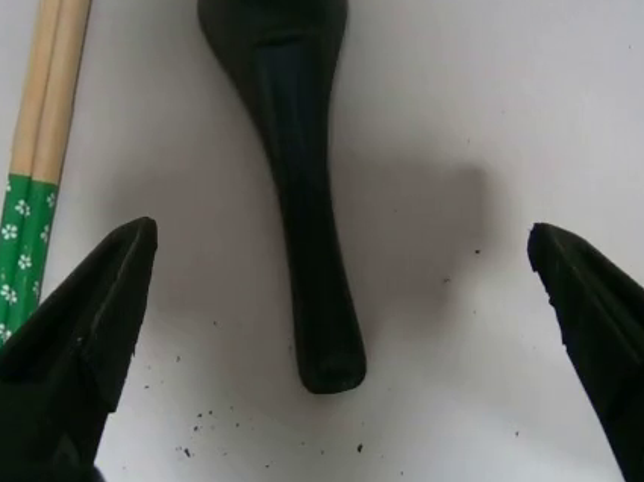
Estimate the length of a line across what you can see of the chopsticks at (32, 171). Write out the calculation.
True size ≈ 1.6 cm
Opposite edges: (9, 167), (61, 176)
Size in the image = sqrt((61 - 9)^2 + (176 - 167)^2) = 53 px
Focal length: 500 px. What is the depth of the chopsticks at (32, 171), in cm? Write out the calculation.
Distance from the camera = focal length * true size / size in the image = 500 * 1.6 / 53 = 15.1 cm
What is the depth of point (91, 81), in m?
0.165
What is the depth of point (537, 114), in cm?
17.6
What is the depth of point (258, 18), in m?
0.154
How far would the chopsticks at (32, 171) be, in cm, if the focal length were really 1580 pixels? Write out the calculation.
Distance from the camera = focal length * true size / size in the image = 1580 * 1.6 / 53 = 47.7 cm
